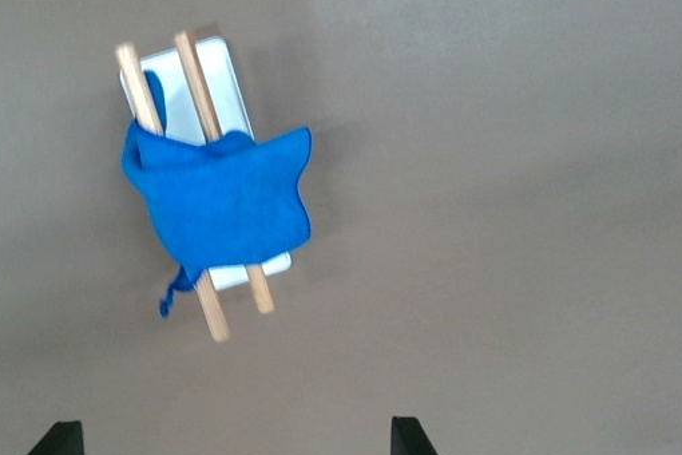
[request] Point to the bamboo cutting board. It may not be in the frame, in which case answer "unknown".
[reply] unknown
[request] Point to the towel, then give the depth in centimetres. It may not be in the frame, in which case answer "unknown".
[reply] (222, 204), 40.4 centimeters
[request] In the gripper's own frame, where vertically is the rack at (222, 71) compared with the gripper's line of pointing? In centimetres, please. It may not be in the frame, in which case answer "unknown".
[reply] 18.6 centimeters up
